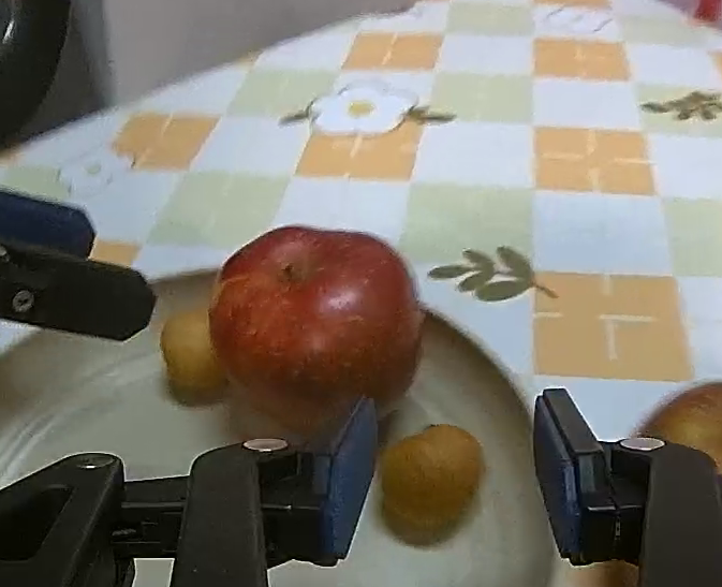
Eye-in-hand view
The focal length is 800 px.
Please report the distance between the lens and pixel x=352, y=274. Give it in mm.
Depth: 221 mm.

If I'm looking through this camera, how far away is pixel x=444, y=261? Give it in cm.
31.7 cm or so.

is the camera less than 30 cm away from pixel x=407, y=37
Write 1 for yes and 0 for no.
0

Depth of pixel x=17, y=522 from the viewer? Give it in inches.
I'd say 3.3 in.

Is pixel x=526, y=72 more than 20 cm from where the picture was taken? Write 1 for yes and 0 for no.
1

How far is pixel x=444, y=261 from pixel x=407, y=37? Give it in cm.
About 22.1 cm.

